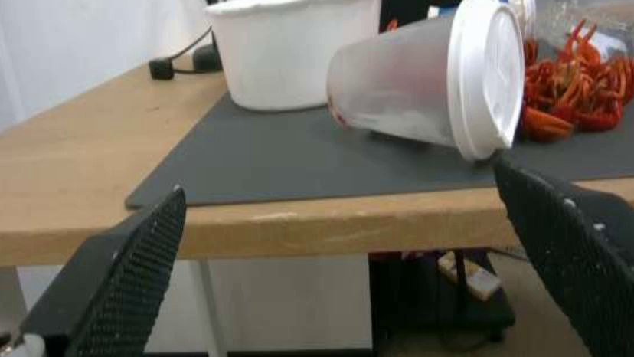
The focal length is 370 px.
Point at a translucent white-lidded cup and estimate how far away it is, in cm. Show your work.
Pixel: (414, 87)
Opposite edges: (357, 42), (524, 90)
Size in pixels = √((524 - 357)² + (90 - 42)²) = 174 px
True size ≈ 13.2 cm
Distance from the camera = focal length × true size / size in pixels = 370 × 13.2 / 174 = 28.1 cm
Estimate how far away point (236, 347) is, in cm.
114.4
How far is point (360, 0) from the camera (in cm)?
38.8
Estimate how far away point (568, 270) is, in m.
0.086
